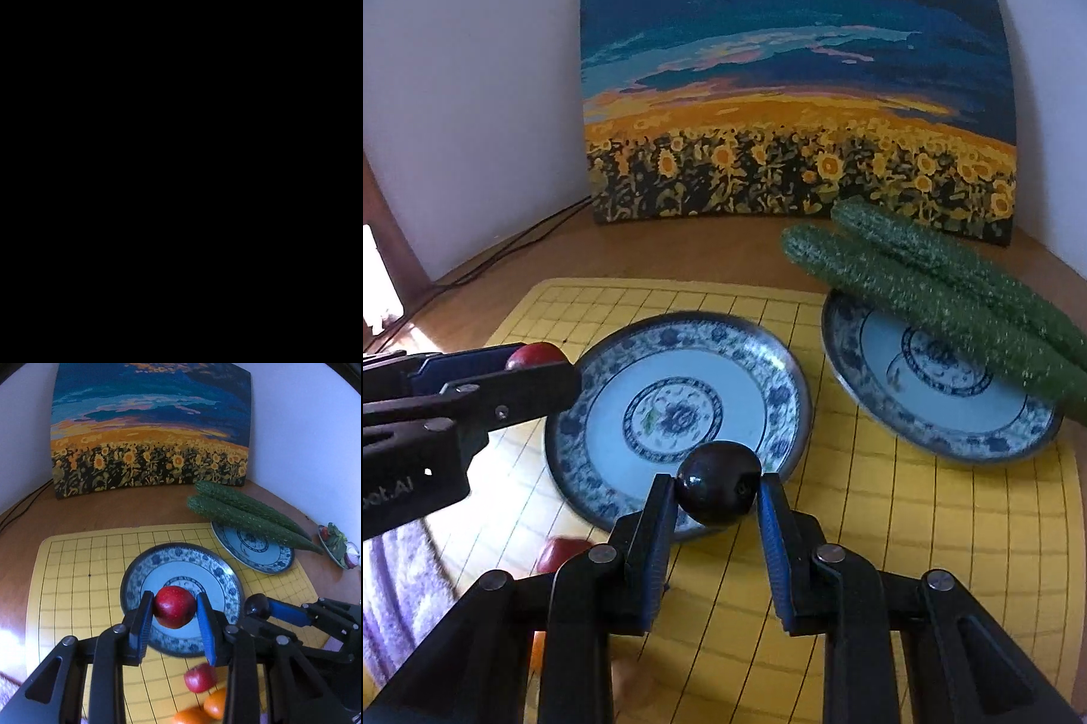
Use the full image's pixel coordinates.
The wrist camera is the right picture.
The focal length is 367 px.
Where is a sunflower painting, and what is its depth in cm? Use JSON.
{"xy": [795, 109], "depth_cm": 28.2}
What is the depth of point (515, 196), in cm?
40.8
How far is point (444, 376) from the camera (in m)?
0.12
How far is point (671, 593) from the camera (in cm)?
14.6
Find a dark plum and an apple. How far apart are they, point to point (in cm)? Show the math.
Dark plum: pixel (716, 482), depth ≈ 11.1 cm
Apple: pixel (533, 353), depth ≈ 13.0 cm
Difference across the image ≈ 8.3 cm
Depth difference = 13.0 - 11.1 = 1.9 cm
Total distance = √(difference across the image² + depth difference²) = √(8.3² + 1.9²) = 8.5 cm
